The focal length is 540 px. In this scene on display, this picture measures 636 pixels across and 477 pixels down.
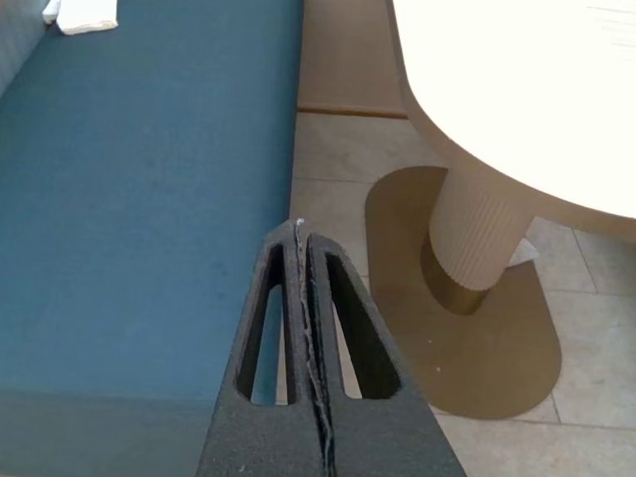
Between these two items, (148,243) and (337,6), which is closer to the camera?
(148,243)

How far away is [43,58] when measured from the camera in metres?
0.996

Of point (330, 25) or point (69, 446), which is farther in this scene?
point (330, 25)

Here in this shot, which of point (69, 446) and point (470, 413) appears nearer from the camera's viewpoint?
point (69, 446)

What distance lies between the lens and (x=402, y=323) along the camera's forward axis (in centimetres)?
124.4

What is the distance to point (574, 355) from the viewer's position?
50.29 inches

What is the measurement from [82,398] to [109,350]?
0.059 m

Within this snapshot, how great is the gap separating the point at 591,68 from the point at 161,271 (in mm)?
492

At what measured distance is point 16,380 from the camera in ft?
1.789

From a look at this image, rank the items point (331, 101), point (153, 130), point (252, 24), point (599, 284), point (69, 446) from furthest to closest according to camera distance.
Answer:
point (331, 101) → point (599, 284) → point (252, 24) → point (153, 130) → point (69, 446)

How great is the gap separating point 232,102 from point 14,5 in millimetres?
467

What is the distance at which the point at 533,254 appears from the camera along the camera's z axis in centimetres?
143.9

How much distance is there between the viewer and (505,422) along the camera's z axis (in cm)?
114.9

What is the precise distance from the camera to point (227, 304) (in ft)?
2.097

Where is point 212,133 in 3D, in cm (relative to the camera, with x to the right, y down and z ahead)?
(-17.2, -16.8, 86.3)

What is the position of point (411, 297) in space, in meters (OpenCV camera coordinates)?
(0.211, 0.139, 1.296)

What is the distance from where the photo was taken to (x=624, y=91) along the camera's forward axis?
47.2 centimetres

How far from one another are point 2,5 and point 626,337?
1474mm

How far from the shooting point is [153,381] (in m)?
0.558

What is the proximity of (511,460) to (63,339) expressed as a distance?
0.900m

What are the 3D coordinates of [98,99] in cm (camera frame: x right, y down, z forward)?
(-38.2, -24.2, 91.1)

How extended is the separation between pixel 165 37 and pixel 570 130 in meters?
0.867

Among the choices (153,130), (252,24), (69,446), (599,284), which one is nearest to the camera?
(69,446)
